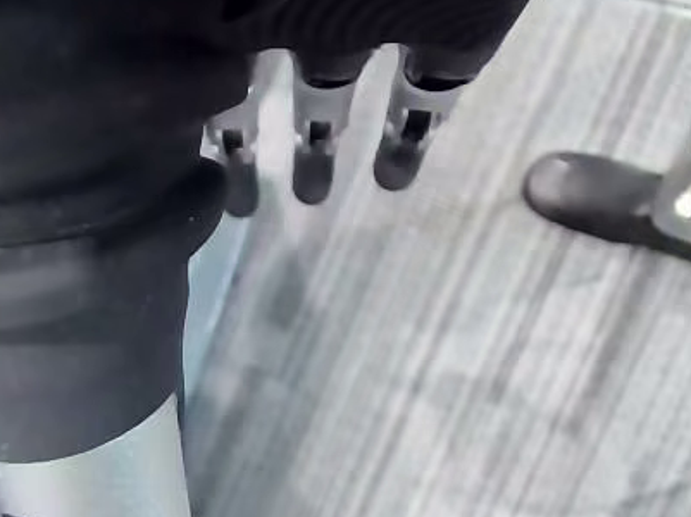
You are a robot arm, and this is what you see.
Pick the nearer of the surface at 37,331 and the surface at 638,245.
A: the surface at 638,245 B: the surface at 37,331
B
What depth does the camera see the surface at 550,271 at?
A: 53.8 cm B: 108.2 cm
A
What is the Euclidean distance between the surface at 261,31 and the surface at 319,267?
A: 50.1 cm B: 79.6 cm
A
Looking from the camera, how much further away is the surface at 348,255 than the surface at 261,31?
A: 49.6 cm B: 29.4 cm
A
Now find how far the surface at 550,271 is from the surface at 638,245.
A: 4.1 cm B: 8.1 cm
B
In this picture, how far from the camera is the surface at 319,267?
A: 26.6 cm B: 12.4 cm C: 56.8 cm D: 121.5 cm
C
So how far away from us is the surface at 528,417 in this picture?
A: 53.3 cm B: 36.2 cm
A
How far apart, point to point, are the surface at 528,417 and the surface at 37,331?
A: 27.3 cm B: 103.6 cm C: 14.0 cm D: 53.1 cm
D
